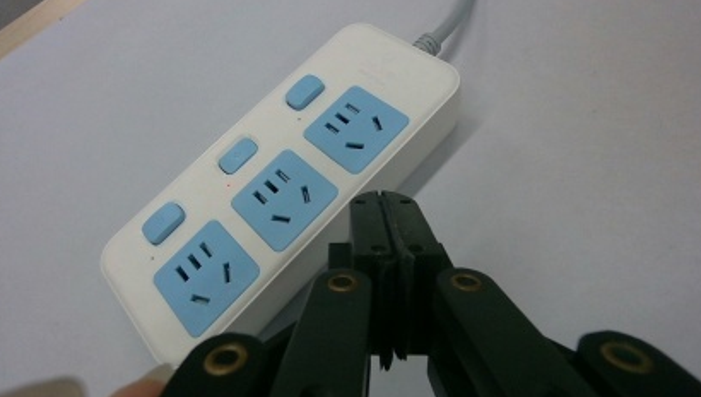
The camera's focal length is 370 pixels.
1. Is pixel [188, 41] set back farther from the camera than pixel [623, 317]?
yes
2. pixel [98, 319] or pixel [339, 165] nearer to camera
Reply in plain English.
Pixel [339, 165] is closest.
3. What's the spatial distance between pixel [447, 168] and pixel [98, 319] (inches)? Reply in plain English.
Estimated: 7.2 inches.
